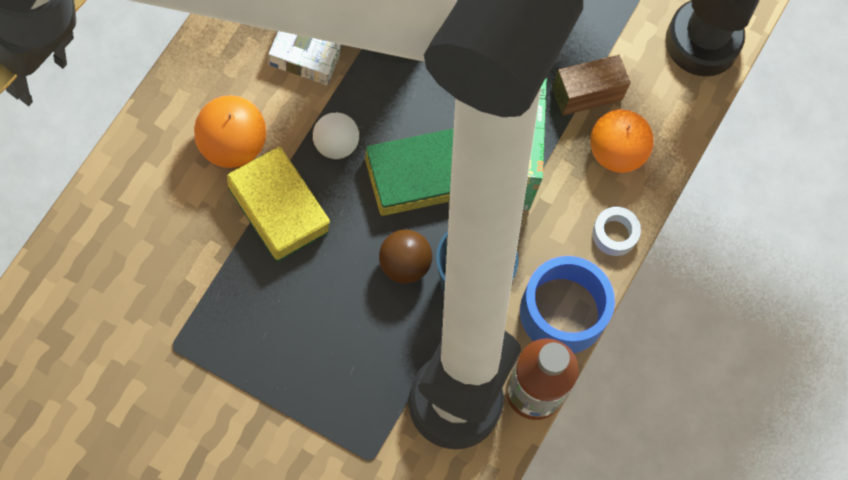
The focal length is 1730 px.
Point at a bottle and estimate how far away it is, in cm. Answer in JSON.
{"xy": [541, 379], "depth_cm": 172.1}
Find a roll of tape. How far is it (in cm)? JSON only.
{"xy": [622, 218], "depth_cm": 189.0}
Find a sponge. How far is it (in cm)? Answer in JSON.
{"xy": [411, 171], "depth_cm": 186.4}
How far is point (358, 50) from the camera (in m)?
1.944
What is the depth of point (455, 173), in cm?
124.9
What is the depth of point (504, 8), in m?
1.048
